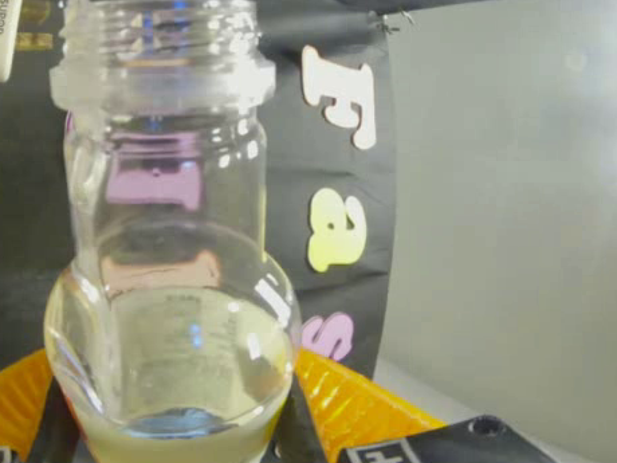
depth of the point at (157,363)
No need to be exact. Write numbers in words.
=> Nine centimetres.
Let me check the distance from the point at (325,121) to the point at (197,396). No need to be exact. Write numbers in words.
=> One hundred twenty-nine centimetres.
What distance separates the point at (325,121) from the camera? No need to be exact. Write numbers in words.
=> One hundred thirty-one centimetres.
The point at (153,346) or the point at (362,278): which one is farther away from the camera?
=> The point at (362,278).
I wonder if the point at (197,396) is further away from the camera than the point at (331,236).
=> No.
From the camera, how far is the point at (337,85)? No need to be exact. Write numbers in words.
=> One hundred thirty-five centimetres.
Any idea how far the point at (157,363) is from the point at (331,236)? No need to be exact. Write numbers in words.
=> One hundred twenty-six centimetres.
